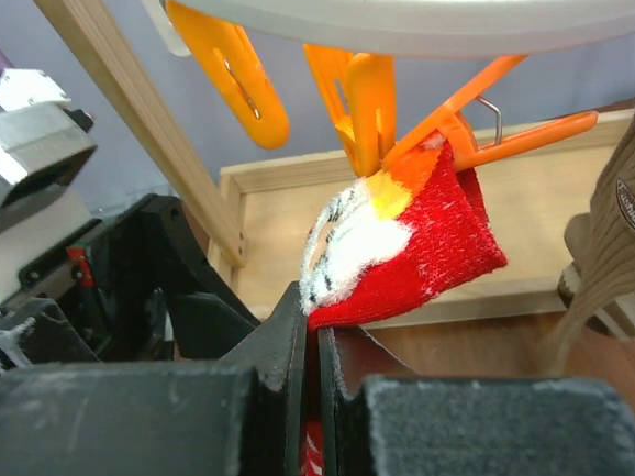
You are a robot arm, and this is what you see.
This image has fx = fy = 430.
Checking: how far is point (47, 255) from my camera right now?
(A) 277 millimetres
(B) 180 millimetres
Answer: B
the depth at point (107, 188)?
(A) 2173 millimetres
(B) 1205 millimetres
(C) 3920 millimetres
(D) 668 millimetres
Answer: D
How far is the orange clip @ (460, 137) from me, looking through this camera?
(A) 118 millimetres
(B) 74 millimetres
(C) 29 millimetres
(D) 46 millimetres
Answer: A
From the camera, how far is point (390, 252)?
(A) 104 millimetres
(B) 57 millimetres
Answer: A
Which is closer: point (554, 151), point (149, 177)?
(A) point (149, 177)
(B) point (554, 151)
Answer: B
If I'm looking through this camera, how far away is point (75, 52)?
(A) 415 millimetres
(B) 285 millimetres
(C) 196 millimetres
(D) 605 millimetres
Answer: B
please estimate depth for point (528, 203)
(A) 1242 millimetres
(B) 820 millimetres
(C) 542 millimetres
Answer: C
